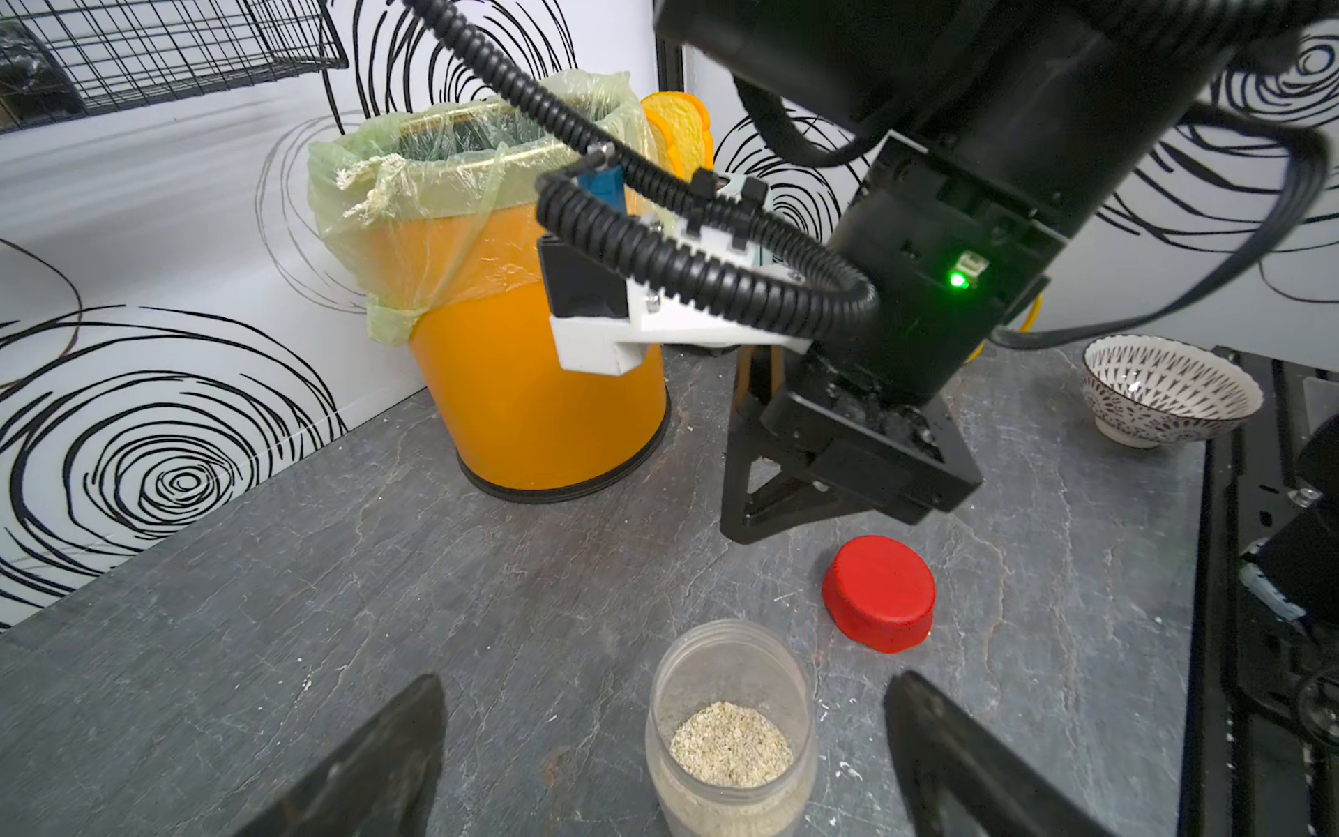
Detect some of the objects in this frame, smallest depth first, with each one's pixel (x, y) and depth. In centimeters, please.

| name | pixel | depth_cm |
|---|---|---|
| orange trash bin | [432, 212] | 27.3 |
| red lid | [879, 592] | 31.1 |
| patterned white bowl | [1141, 391] | 43.7 |

